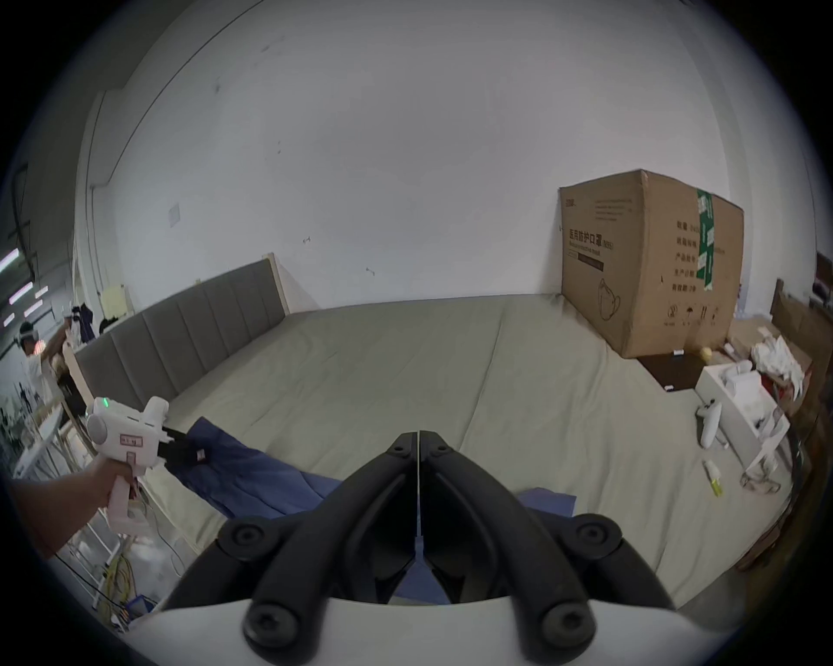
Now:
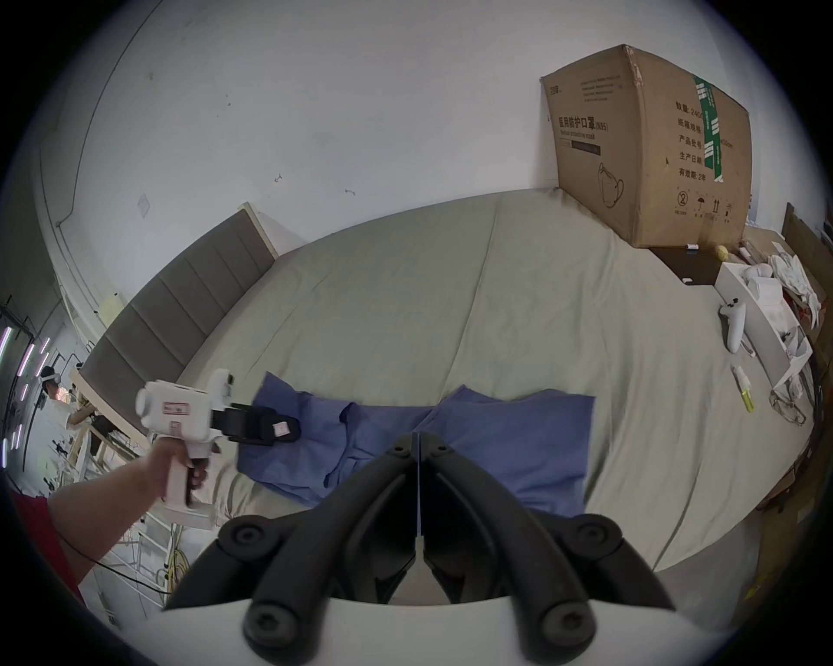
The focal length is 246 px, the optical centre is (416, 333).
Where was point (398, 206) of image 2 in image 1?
[411, 294]
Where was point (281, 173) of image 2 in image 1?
[311, 236]
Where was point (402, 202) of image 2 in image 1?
[416, 291]
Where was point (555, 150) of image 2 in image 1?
[563, 259]
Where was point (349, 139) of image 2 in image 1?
[379, 221]
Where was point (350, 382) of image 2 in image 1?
[358, 462]
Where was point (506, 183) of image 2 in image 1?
[513, 286]
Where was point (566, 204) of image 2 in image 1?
[566, 313]
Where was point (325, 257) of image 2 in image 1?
[337, 330]
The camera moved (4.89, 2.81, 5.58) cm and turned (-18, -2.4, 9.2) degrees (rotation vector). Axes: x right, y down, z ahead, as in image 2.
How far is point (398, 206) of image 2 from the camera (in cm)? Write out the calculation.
Same point in image 1: (411, 294)
Lens distortion: too large to triangulate
Estimated depth ≈ 102.6 cm
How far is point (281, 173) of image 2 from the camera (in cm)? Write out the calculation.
Same point in image 1: (311, 236)
Lens distortion: too large to triangulate
Estimated depth ≈ 92.0 cm
